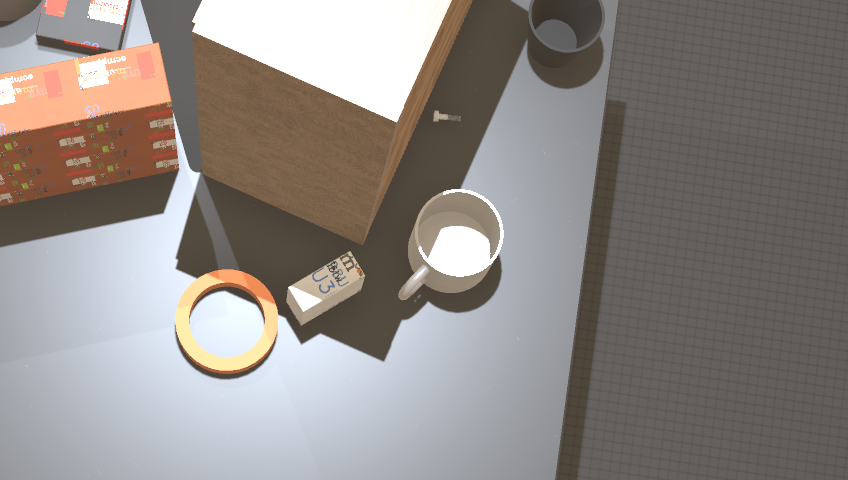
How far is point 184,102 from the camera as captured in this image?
239.4cm

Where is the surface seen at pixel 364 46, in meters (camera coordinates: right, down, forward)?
(-0.048, -0.156, 1.875)

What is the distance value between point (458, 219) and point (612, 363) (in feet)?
2.887

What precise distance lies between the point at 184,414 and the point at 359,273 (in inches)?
9.13

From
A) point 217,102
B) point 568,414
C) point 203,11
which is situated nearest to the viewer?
point 203,11

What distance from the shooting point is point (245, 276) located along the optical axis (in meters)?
2.341

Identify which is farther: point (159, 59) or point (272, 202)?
point (272, 202)

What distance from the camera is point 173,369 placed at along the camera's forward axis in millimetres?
2342

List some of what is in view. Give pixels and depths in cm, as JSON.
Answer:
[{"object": "cup", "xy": [563, 29], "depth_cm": 243.7}]

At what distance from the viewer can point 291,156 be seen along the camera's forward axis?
2.136m

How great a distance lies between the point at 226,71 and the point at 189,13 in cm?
48.7

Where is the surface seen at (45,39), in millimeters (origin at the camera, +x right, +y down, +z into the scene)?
(-386, -205, 2377)

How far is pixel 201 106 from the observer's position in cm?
209.9

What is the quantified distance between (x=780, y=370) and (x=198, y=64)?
148.5 centimetres

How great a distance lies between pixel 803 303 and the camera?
10.681ft

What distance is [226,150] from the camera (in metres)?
2.228

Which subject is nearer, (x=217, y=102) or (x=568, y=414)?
(x=217, y=102)

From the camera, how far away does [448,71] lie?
7.948 feet
